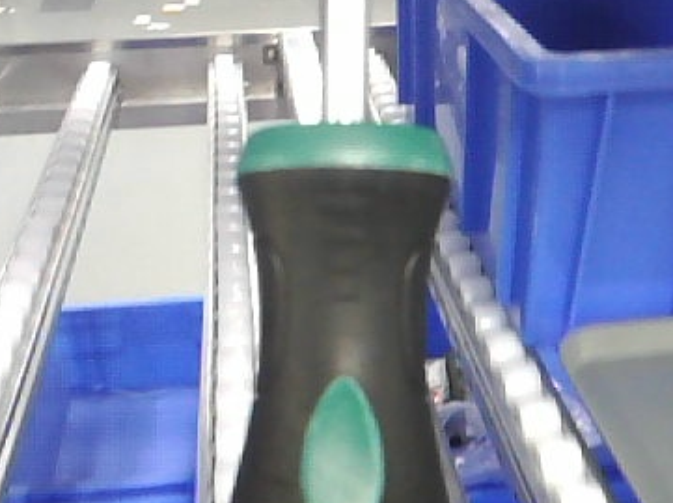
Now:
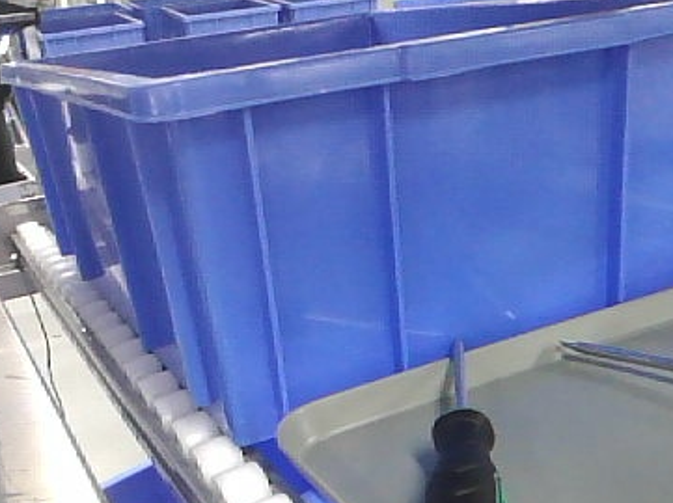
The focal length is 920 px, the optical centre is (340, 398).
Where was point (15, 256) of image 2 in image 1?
hidden
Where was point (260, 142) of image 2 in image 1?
[614, 116]
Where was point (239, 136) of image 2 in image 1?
[597, 110]
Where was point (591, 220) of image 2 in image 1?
out of view
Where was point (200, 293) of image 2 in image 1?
[529, 223]
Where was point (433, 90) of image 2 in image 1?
out of view
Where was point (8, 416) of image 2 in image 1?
hidden
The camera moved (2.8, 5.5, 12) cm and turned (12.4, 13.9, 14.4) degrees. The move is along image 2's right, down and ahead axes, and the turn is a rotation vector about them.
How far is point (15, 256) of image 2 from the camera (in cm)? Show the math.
Same point in image 1: hidden, so can't triangulate
Depth: about 100.5 cm
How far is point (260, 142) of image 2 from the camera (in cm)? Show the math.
Same point in image 1: (614, 116)
Lens distortion: small
Without the rotation = (614, 116) rotated by (-12.4, -13.9, -14.4) degrees = (330, 301)
Disparity in y = 301 - 142 = 159 px
Pixels from centre = 301 - 398 = -97 px
Depth = (focal length * move down - pixels from centre * move ahead) / disparity = (920 * 5.5 - (-97) * 12) / 159 = (5060 - (-1164)) / 159 = 6224 / 159 = 39.1 cm
